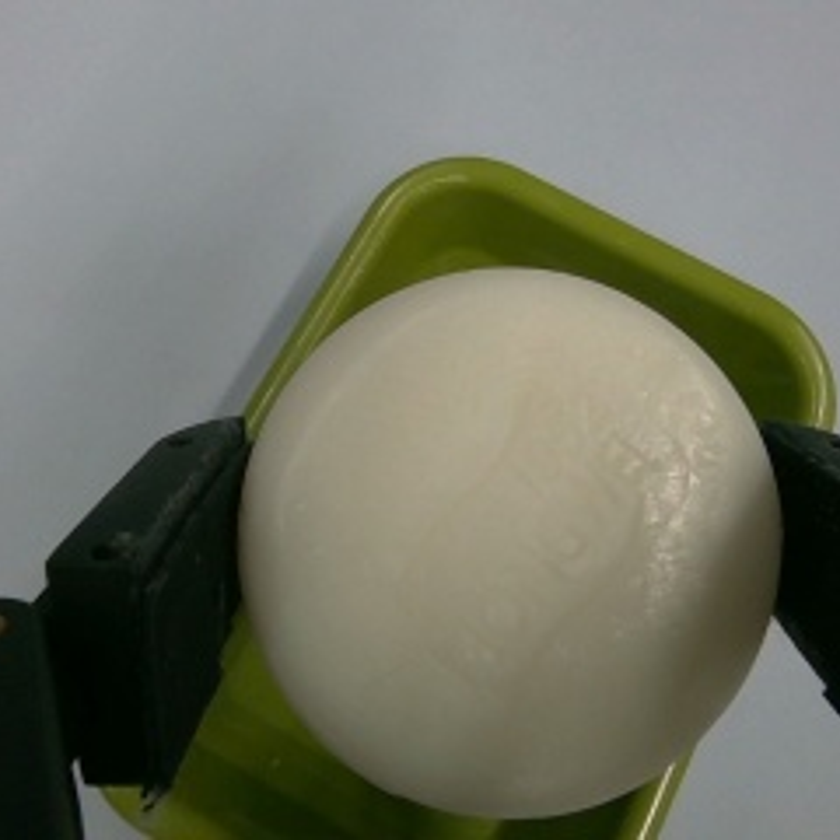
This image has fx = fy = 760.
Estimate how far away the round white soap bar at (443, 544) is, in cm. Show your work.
Physical size: about 5.9 cm
Edges: (243, 544), (778, 544)
Size in the image = 778 - 243 = 535 px
Depth = focal length * physical size / size in the image = 760 * 5.9 / 535 = 8.4 cm
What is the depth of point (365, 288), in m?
0.14
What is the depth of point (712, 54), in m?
0.20
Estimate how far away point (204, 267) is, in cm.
17.6
